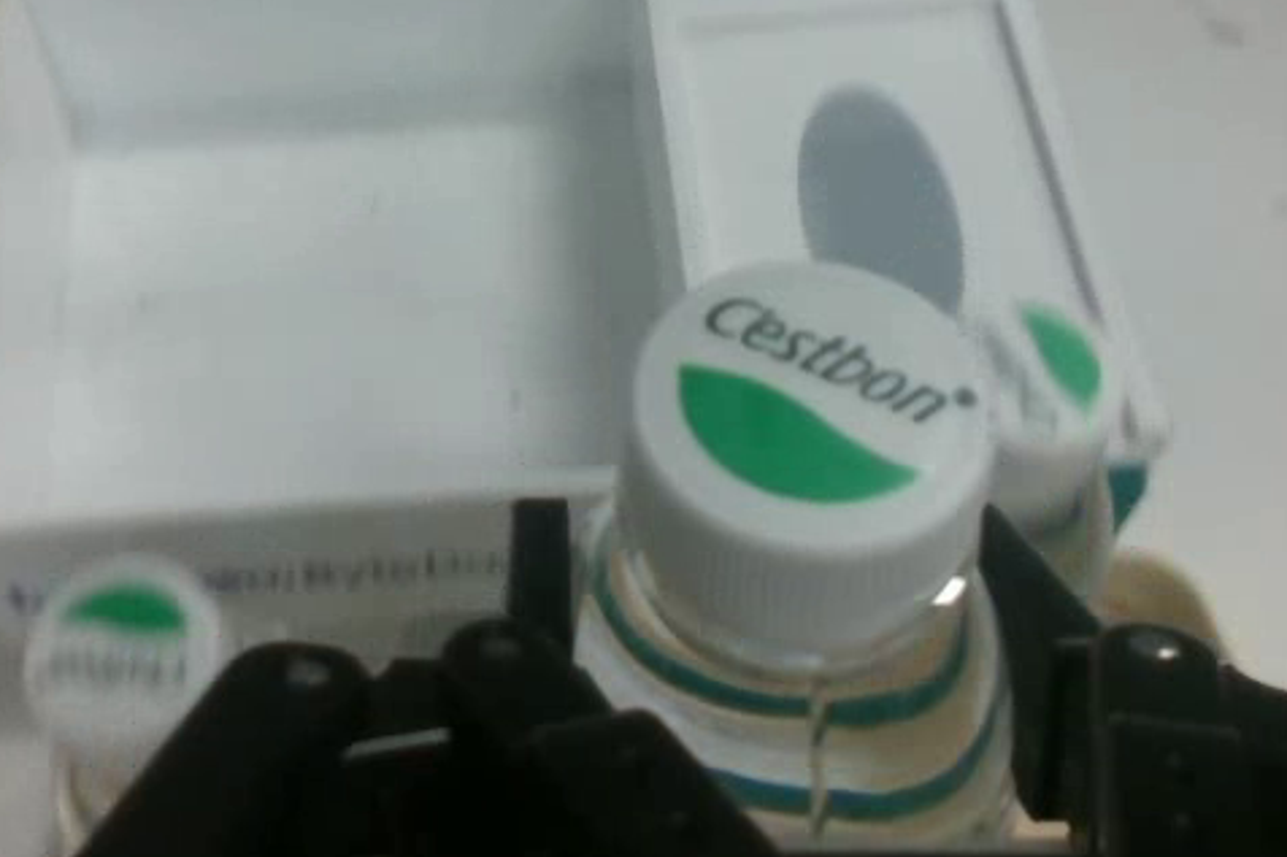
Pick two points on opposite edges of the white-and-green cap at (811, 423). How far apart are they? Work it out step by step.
Actual size ≈ 4.0 cm
Edges: (776, 659), (836, 266)
Apparent size = √((836 − 776)² + (659 − 266)²) = 398 px
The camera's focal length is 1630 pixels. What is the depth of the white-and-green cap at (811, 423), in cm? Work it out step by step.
Depth = focal length × actual size / apparent size = 1630 × 4.0 / 398 = 16.4 cm
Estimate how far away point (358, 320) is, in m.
0.513
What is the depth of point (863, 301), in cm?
16.2
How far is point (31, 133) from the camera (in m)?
0.505
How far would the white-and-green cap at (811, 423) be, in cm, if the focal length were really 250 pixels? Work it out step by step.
Depth = focal length × actual size / apparent size = 250 × 4.0 / 398 = 2.5 cm
